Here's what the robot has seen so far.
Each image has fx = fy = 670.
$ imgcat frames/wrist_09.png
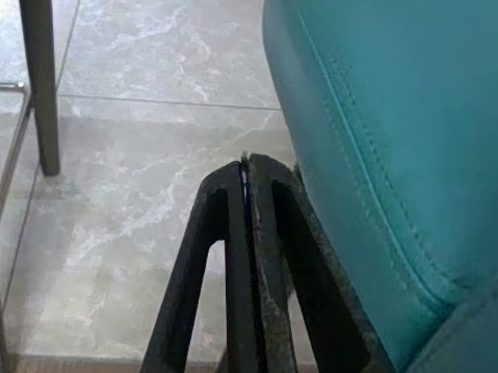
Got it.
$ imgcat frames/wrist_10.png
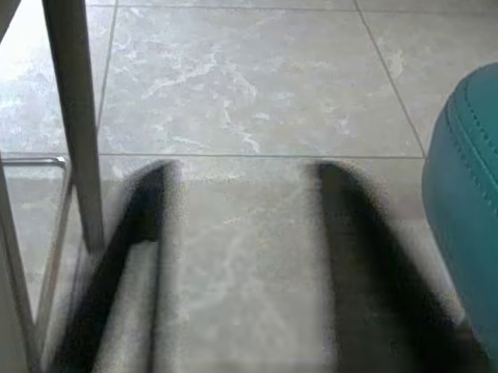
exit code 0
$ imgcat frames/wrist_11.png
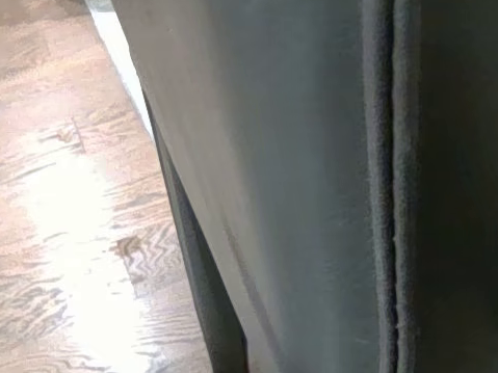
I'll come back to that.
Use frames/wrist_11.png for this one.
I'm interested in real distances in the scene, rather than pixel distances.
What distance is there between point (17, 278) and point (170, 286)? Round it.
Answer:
~10 inches
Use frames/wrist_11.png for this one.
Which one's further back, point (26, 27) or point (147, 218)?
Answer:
point (26, 27)
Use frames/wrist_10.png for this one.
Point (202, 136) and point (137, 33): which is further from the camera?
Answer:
point (137, 33)
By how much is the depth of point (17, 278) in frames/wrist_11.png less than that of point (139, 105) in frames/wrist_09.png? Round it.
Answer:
10 inches
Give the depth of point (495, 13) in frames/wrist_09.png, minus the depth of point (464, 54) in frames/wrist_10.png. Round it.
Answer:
-48 inches
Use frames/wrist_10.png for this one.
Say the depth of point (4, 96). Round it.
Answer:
~51 inches
